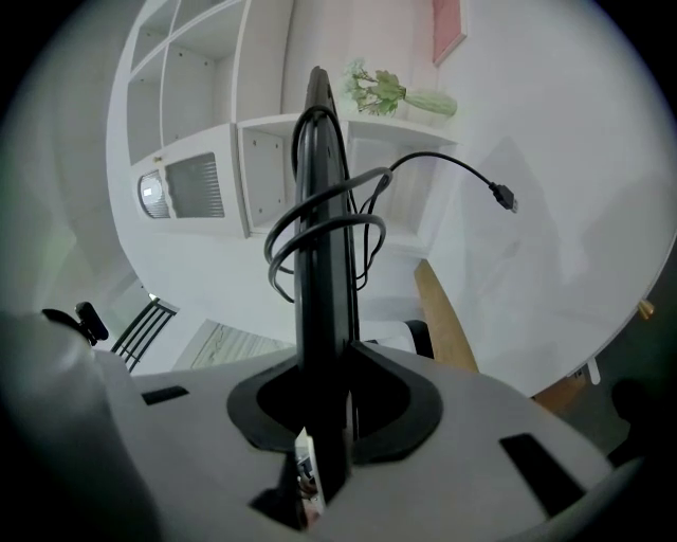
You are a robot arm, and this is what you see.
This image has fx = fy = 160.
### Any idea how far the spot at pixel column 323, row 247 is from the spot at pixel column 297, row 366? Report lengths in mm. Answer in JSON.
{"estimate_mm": 62}

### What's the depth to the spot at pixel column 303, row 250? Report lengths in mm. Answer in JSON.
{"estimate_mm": 76}

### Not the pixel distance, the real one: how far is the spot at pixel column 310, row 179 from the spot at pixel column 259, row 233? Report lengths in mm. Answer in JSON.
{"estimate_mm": 428}

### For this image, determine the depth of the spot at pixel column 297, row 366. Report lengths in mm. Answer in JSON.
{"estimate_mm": 73}

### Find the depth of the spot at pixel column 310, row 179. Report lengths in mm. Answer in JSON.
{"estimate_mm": 85}

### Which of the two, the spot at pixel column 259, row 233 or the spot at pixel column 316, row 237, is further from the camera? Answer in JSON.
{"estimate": "spot at pixel column 259, row 233"}

